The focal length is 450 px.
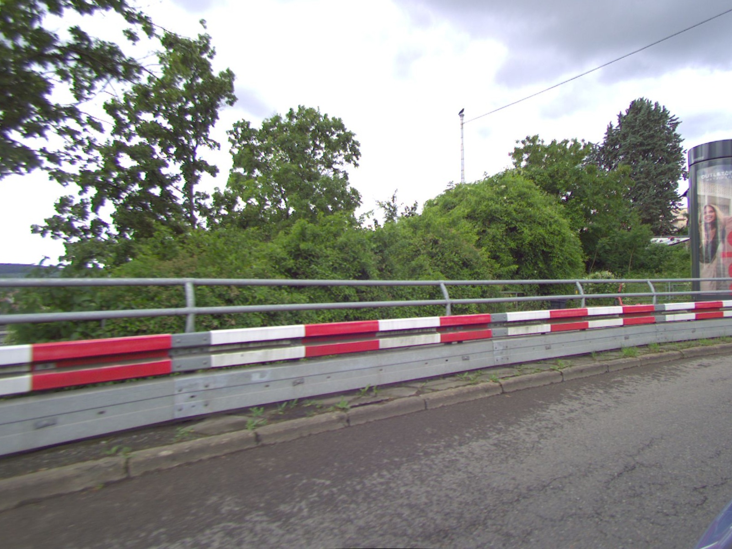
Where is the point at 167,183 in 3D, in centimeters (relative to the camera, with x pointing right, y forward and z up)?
(-550, 1288, 244)

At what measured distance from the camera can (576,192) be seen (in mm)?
34591

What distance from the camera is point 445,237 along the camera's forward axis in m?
11.4

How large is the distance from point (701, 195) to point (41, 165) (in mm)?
15028

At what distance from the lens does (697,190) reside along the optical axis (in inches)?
492

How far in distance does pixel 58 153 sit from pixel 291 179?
12.5 meters

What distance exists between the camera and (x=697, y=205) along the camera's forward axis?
492 inches

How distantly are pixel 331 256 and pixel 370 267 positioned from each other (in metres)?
0.77

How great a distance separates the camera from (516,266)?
49.7 feet

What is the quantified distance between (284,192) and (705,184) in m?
17.3

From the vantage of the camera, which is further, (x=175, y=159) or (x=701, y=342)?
(x=175, y=159)

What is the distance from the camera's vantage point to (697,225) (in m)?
12.5

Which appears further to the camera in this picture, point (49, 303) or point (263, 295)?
point (263, 295)

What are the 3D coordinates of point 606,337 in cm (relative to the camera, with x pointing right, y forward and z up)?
(394, 728, -100)

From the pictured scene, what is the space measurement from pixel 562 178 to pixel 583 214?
10.4 ft

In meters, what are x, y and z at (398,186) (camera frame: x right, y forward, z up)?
(1.22, 16.88, 3.16)

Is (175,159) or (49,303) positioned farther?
(175,159)

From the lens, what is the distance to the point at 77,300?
5289 mm

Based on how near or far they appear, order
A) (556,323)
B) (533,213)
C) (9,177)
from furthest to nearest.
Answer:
(533,213) → (9,177) → (556,323)

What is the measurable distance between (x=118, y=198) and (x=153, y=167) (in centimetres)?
227

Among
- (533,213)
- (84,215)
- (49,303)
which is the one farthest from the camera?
(533,213)

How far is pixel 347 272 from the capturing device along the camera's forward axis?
862 centimetres

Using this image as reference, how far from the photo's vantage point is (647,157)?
135 feet
